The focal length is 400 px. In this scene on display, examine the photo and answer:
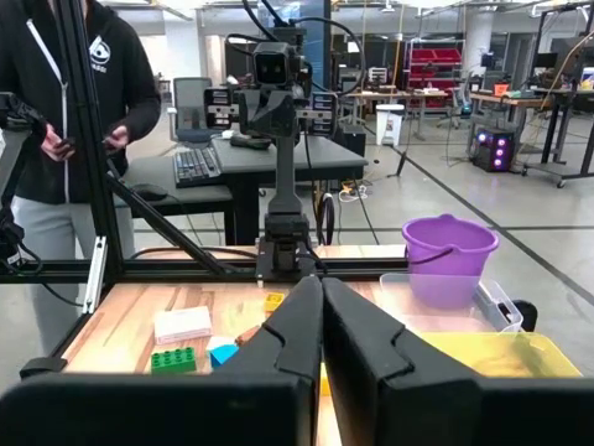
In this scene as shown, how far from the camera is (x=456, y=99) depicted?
5551mm

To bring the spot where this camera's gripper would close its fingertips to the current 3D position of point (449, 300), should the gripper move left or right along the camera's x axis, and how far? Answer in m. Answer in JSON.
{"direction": "right", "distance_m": 0.268}

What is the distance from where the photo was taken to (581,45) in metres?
3.970

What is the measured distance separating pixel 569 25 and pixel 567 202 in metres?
2.570

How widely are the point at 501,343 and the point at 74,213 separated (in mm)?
1011

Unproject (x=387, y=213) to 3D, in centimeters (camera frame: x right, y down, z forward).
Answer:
(78.8, -8.0, 354.0)

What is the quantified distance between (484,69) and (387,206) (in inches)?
113.58

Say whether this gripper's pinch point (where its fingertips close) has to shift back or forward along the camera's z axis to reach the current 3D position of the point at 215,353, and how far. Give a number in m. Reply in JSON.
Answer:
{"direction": "forward", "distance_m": 0.472}

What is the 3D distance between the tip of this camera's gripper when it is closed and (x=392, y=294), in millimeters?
657

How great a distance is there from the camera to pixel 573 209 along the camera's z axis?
11.967 ft

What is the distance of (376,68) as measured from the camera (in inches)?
205.93

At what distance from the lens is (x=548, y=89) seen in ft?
14.000

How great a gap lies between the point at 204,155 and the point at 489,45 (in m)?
5.140

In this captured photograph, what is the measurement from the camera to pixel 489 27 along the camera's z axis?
5.144 m

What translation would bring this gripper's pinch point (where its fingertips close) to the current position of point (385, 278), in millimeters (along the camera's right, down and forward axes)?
(147, 77, 599)

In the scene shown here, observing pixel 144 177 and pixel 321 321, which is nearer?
pixel 321 321

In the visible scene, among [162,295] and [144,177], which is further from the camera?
[144,177]

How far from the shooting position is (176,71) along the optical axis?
476.7cm

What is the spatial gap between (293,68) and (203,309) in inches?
16.94

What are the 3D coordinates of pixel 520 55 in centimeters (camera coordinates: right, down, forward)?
(282.5, -212.3, 516.5)

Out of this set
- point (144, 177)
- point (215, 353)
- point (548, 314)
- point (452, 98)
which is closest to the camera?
point (215, 353)

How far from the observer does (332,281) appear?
10.4cm

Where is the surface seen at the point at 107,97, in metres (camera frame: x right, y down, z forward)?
(-0.486, -0.321, 1.012)

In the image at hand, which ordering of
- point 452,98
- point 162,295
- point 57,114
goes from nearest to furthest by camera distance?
point 162,295 < point 57,114 < point 452,98

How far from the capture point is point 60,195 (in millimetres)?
1017

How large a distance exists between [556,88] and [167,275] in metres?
4.734

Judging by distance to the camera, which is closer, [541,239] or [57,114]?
[57,114]
